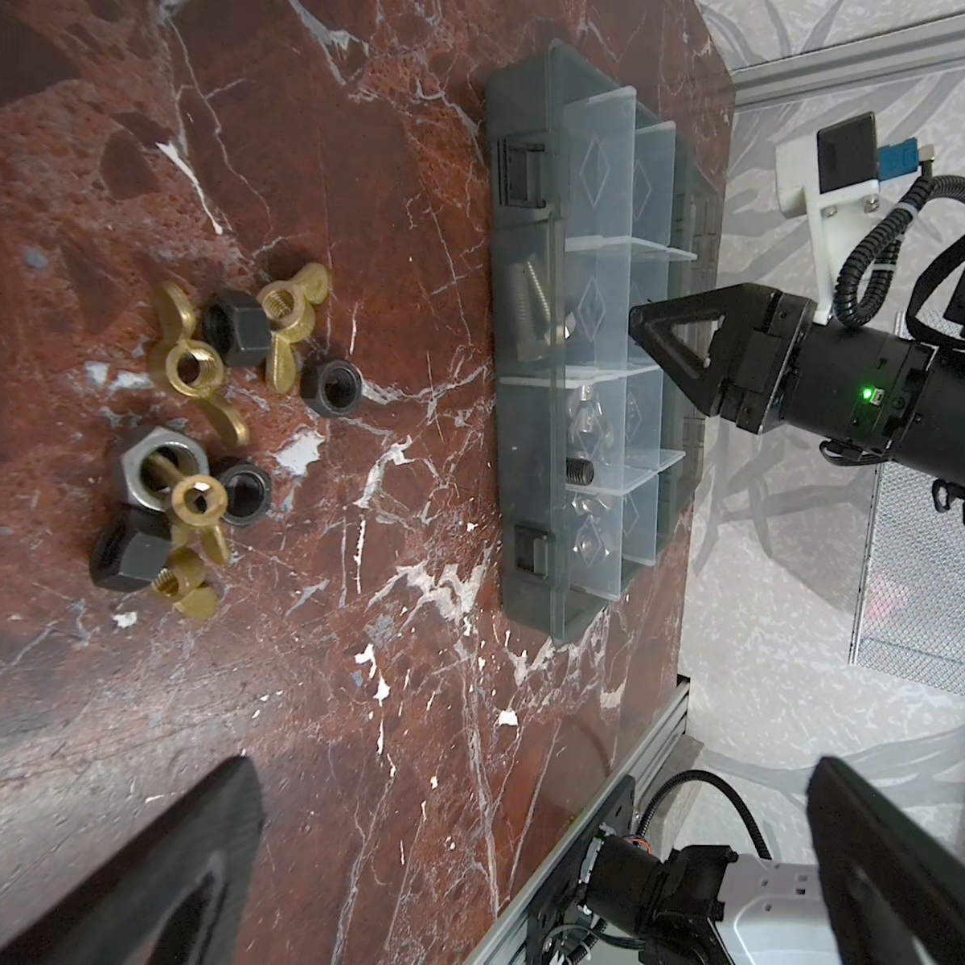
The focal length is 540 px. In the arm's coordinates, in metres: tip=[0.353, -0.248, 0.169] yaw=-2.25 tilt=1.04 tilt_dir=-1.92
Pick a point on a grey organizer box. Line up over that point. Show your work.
Grey organizer box: at (523, 418)
Going straight down, the gripper lands at: (132, 600)
Offset right in the image ≈ 0.187 m
Offset up in the image ≈ 0.043 m
Image right, in the arm's axes = (cos(yaw), sin(yaw)) = (cos(-2.25), sin(-2.25)) = (-0.628, -0.778)
Image up, in the arm's axes = (-sin(yaw), cos(yaw)) = (0.778, -0.628)
Move = offset right · image right + offset up · image up = 0.187 · (-0.628, -0.778) + 0.043 · (0.778, -0.628) = (-0.084, -0.172) m
Target = tip + move = (0.353, -0.248) + (-0.084, -0.172) = (0.269, -0.420) m
Distance to move = √((-0.084)² + (-0.172)²) = 0.191 m
Lined up before moving (within 0.02 m)? 0.191 ≥ 0.02, so no
